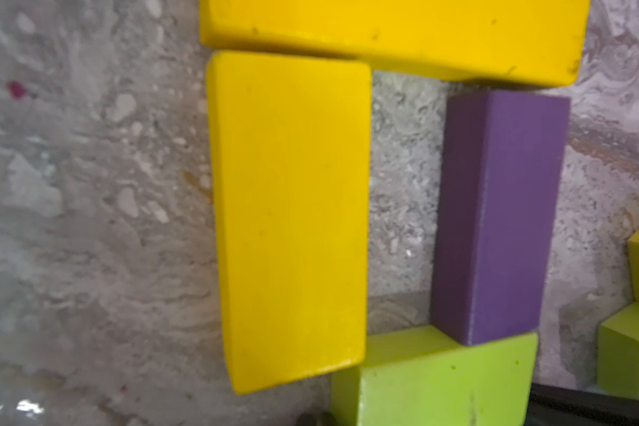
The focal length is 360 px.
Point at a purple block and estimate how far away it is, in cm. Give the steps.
Position in the image: (506, 131)
Opposite edges: (486, 342), (510, 91)
Size in pixels = √((510 - 486)² + (342 - 91)²) = 252 px
Physical size ≈ 6.0 cm
Distance = focal length · physical size / size in pixels = 360 · 6.0 / 252 = 8.6 cm
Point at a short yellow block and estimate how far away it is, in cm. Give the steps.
Position in the image: (289, 106)
Opposite edges: (289, 56), (289, 381)
Size in pixels = 381 - 56 = 325 px
Physical size ≈ 5.9 cm
Distance = focal length · physical size / size in pixels = 360 · 5.9 / 325 = 6.5 cm
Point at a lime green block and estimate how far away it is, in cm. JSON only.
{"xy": [432, 395], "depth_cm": 9.2}
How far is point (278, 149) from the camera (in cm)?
6.5
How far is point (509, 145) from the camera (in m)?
0.086
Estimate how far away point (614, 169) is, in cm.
12.8
